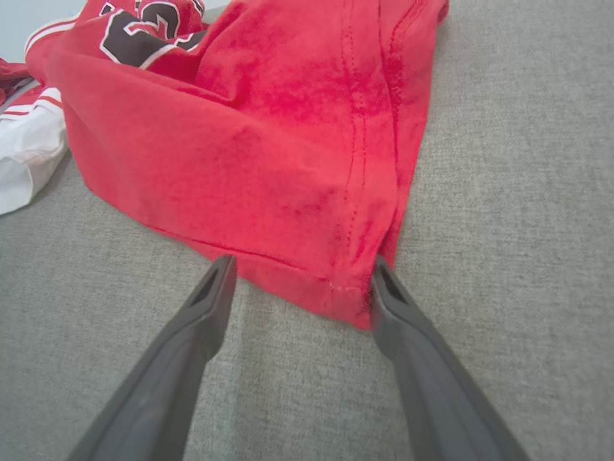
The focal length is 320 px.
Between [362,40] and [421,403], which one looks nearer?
[421,403]

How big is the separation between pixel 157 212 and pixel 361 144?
0.096m

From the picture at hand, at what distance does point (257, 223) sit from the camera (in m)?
0.122

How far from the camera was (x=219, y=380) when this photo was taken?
106 millimetres

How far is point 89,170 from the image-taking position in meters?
0.170

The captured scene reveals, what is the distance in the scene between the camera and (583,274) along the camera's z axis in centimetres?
9.0

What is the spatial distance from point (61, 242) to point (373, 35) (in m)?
0.186

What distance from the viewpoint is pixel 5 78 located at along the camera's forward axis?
0.357m

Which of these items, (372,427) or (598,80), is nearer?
(372,427)

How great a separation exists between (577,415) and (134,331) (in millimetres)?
151

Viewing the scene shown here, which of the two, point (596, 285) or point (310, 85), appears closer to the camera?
point (596, 285)

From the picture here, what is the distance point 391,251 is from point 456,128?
0.063 m

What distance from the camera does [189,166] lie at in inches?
5.29

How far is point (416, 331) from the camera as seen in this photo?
76mm

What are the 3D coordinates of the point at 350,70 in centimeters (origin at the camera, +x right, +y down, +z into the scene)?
(1.9, -6.9, 14.1)

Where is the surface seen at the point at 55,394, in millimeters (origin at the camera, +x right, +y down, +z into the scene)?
(-106, 69, 123)

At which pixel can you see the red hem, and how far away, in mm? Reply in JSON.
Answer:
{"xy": [341, 301], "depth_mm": 101}

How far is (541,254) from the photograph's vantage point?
96 millimetres
